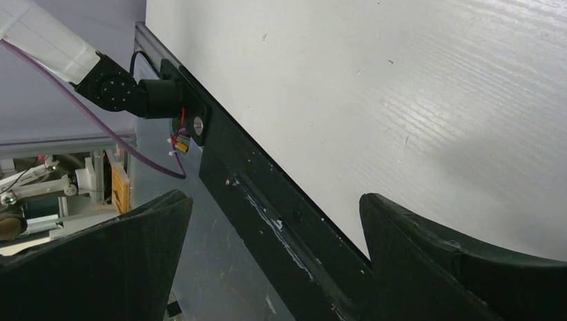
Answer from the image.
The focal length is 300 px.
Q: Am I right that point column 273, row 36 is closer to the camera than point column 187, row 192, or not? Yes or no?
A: Yes
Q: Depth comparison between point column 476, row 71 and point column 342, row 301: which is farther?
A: point column 342, row 301
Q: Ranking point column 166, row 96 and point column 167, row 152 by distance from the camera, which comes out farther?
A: point column 167, row 152
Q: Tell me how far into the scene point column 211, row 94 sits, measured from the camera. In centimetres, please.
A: 44.0
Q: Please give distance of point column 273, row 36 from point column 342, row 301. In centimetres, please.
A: 27.0
